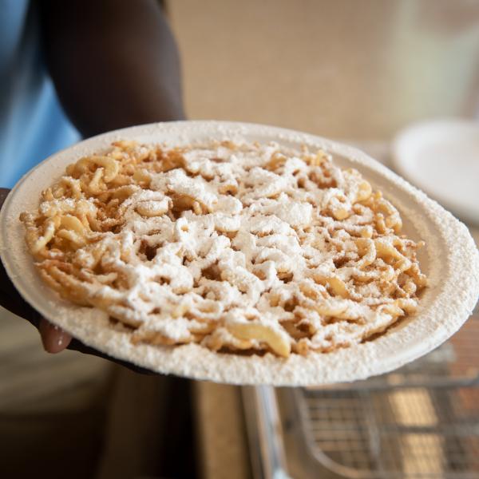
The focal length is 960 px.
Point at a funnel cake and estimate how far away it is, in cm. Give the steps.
Pixel: (225, 246)
Edge pixels: (21, 217), (423, 275)
Size in the image = sqrt((423 - 21)^2 + (275 - 217)^2) = 406 px
Real size ≈ 19.0 cm
Distance from the camera = focal length * real size / size in the image = 960 * 19.0 / 406 = 44.9 cm
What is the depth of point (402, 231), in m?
0.493
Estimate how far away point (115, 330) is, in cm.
40.1
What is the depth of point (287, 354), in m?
0.398
